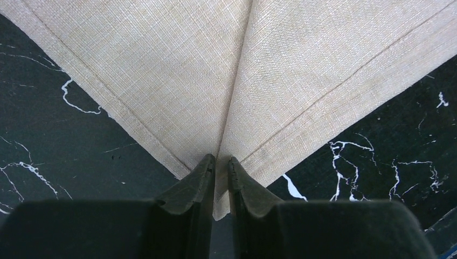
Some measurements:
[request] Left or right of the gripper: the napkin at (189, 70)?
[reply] Left
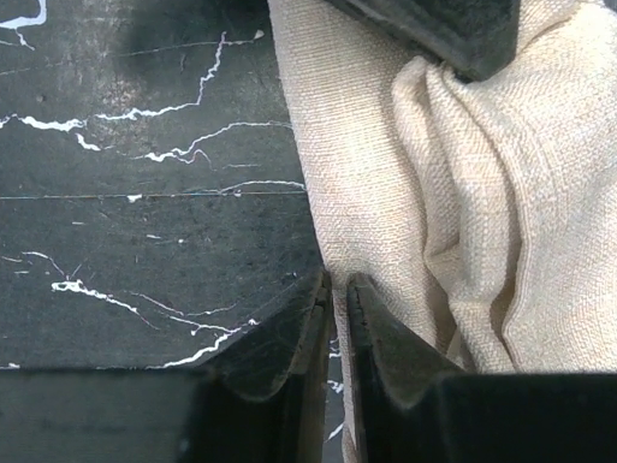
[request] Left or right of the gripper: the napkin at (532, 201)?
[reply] Right
